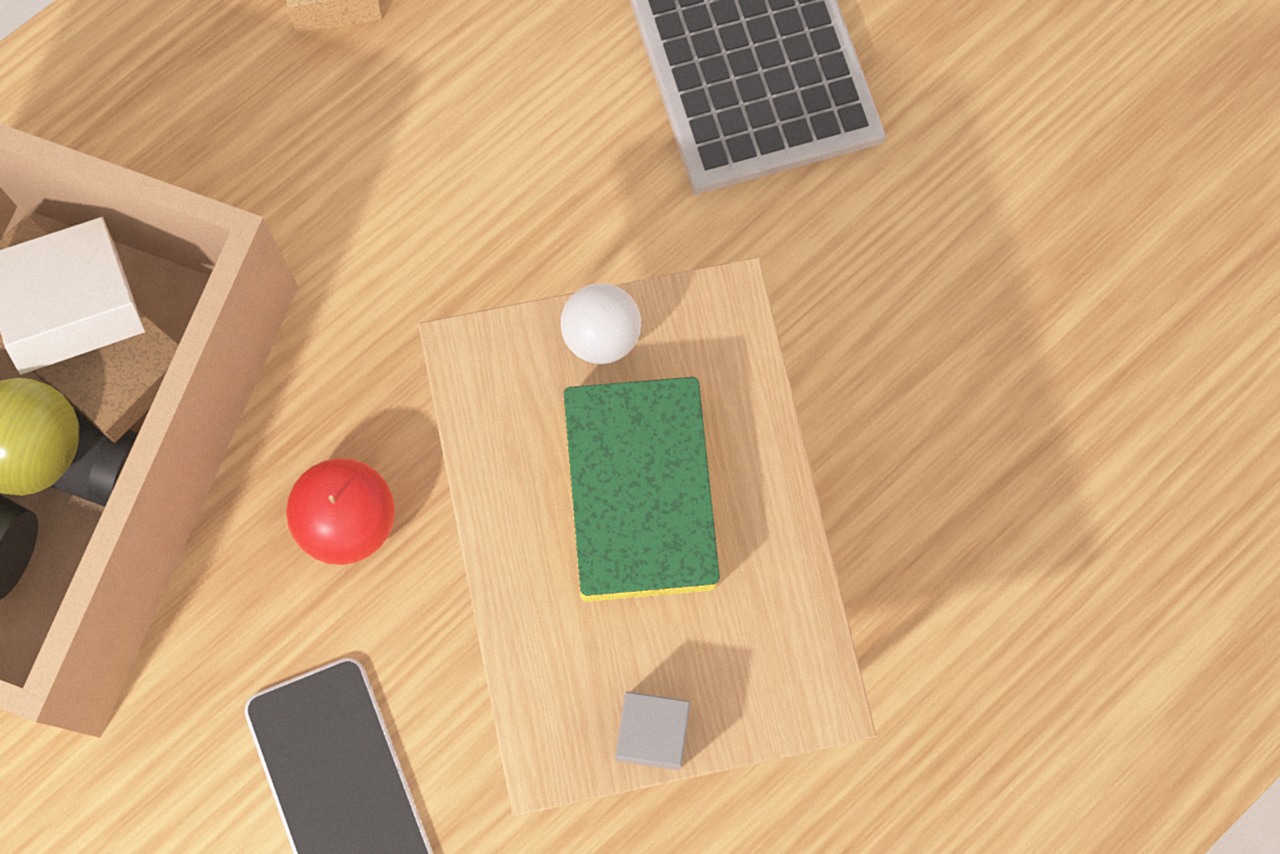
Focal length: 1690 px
How far back from the lens is the block located at (x=652, y=730), in meters? No need to be exact. around 0.84 m
For this image, is the sponge located at (x=640, y=489) less than 0.4 m away from the camera? Yes or no? no
From this vantage point, how far off is the point at (x=399, y=670), in meters? No need to be exact. around 1.01 m
What's the 3D distance the ball located at (x=600, y=323) to the block located at (x=652, y=730), in meters? No need to be exact. around 0.21 m
In this image, which is closer: the point at (x=640, y=533) or the point at (x=774, y=84)? the point at (x=640, y=533)
How far back from the lens is the box located at (x=64, y=296), in meters? No need to be exact. around 0.96 m
farther from camera: the point at (x=1148, y=398) or the ball located at (x=600, y=323)? the point at (x=1148, y=398)
Looking at this photo, is the point at (x=768, y=479) farther from the camera than the point at (x=213, y=109)? Yes or no? no
